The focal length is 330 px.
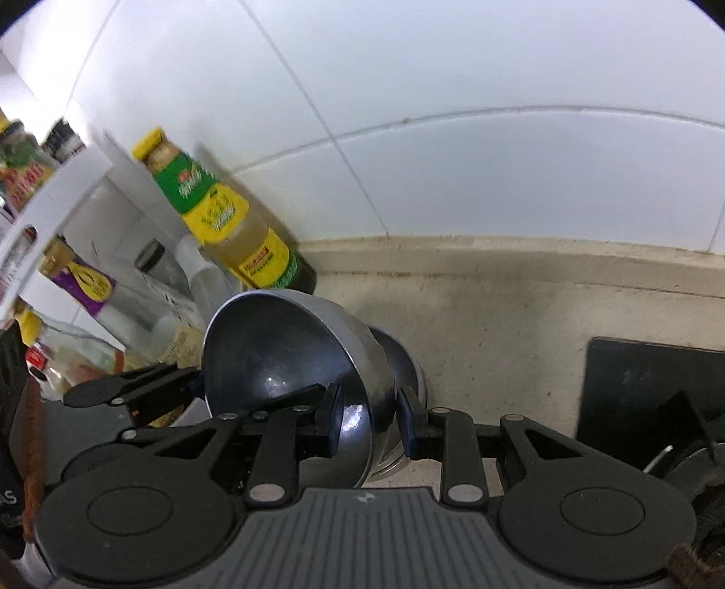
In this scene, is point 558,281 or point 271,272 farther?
point 271,272

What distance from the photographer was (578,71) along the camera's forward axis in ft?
0.386

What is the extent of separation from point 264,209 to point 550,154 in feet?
0.971

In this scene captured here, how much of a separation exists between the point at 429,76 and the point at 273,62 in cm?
11.2

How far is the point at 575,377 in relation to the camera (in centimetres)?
21.9

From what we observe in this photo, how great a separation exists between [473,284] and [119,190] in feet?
1.854

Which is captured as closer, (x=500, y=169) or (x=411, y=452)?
(x=411, y=452)

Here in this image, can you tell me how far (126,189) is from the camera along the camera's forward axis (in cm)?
42.5

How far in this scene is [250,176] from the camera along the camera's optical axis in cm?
31.5

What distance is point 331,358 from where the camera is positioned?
17.0 centimetres

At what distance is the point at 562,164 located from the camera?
17.8cm

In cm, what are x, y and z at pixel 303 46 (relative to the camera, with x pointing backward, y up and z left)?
(-16.8, 17.6, 4.0)

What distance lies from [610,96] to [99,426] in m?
0.335

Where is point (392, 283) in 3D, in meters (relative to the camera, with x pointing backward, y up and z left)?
(-0.350, 0.031, -0.029)

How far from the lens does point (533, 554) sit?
0.126ft

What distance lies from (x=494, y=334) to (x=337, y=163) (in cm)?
19.6

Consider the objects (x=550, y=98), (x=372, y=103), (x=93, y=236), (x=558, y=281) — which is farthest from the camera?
(x=93, y=236)

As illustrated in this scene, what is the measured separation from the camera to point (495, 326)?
27.5cm

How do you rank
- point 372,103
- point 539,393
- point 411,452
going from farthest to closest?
point 539,393, point 372,103, point 411,452

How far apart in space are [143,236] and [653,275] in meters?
0.684

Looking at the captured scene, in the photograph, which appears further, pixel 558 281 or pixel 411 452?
pixel 558 281

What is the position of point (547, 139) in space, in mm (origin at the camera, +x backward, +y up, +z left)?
(-167, 108, -114)

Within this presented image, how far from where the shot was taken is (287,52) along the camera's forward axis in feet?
0.576
